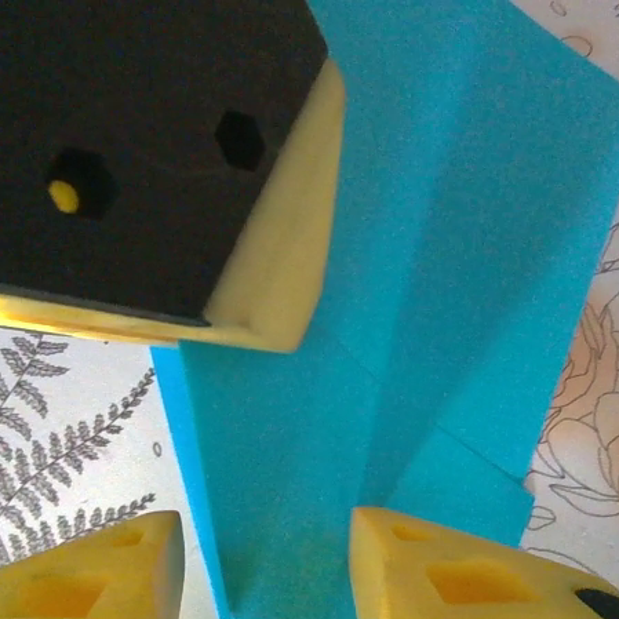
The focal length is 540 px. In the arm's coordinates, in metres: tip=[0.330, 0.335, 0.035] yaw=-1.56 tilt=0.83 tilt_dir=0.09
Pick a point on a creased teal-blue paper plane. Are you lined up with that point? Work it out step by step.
Creased teal-blue paper plane: at (491, 141)
Where the gripper would land, going straight down: (268, 535)
Gap right in the image ≈ 0.057 m
Gap up in the image ≈ 0.089 m
Image right, in the arm's axes = (cos(yaw), sin(yaw)) = (cos(-1.56), sin(-1.56)) = (0.011, -1.000)
Image up, in the arm's axes = (-sin(yaw), cos(yaw)) = (1.000, 0.011)
Move = gap right × image right + gap up × image up = 0.057 × (0.011, -1.000) + 0.089 × (1.000, 0.011) = (0.090, -0.056) m
Goal = tip + move = (0.330, 0.335) + (0.090, -0.056) = (0.420, 0.279) m
Length of the move = √(0.090² + (-0.056)²) = 0.106 m
Lined up (within 0.02 m)? 0.106 ≥ 0.02, so no
